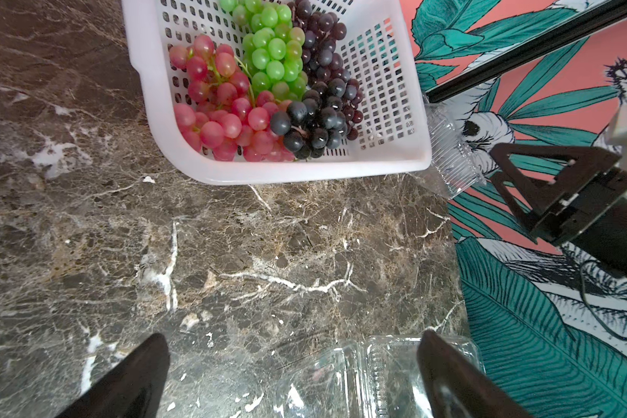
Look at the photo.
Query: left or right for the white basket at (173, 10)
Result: That's left.
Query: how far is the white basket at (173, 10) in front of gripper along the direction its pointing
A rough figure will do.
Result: About 10 inches along the axis.
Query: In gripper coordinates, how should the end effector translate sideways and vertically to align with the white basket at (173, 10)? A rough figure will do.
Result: Move 5 inches left and 5 inches up.
